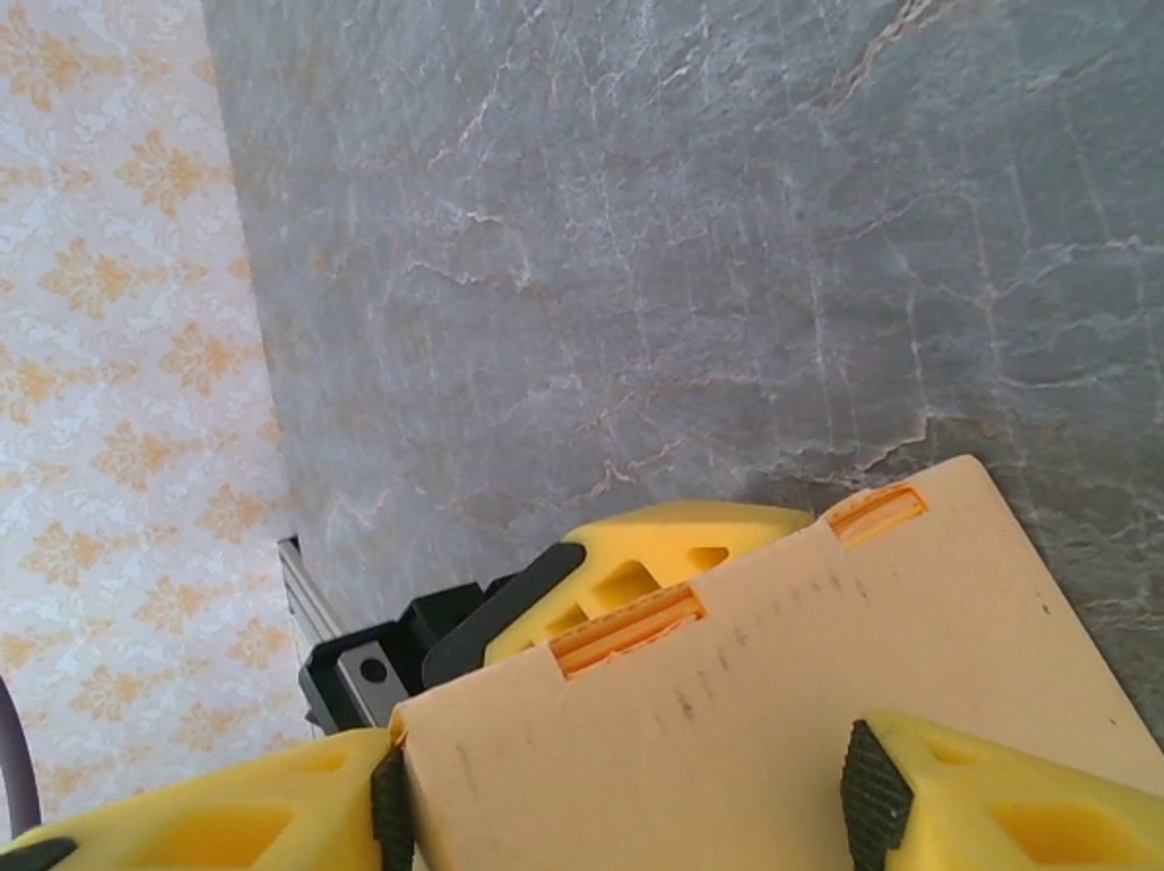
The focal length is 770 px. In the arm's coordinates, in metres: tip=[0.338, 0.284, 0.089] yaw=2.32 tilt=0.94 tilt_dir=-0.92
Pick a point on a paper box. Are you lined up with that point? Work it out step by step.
Paper box: pixel (766, 728)
Going straight down, the gripper lands at: (639, 752)
Error right in the image ≈ 0.008 m
Error up in the image ≈ 0.002 m
Image right, in the arm's axes = (cos(yaw), sin(yaw)) = (cos(2.32), sin(2.32)) = (-0.681, 0.732)
Image up, in the arm's axes = (-sin(yaw), cos(yaw)) = (-0.732, -0.681)
Move = error right × image right + error up × image up = 0.008 × (-0.681, 0.732) + 0.002 × (-0.732, -0.681) = (-0.007, 0.004) m
Target = tip + move = (0.338, 0.284) + (-0.007, 0.004) = (0.331, 0.288) m
Length of the move = √((-0.007)² + 0.004²) = 0.008 m
Lined up (within 0.02 m)? 0.008 < 0.02, so yes
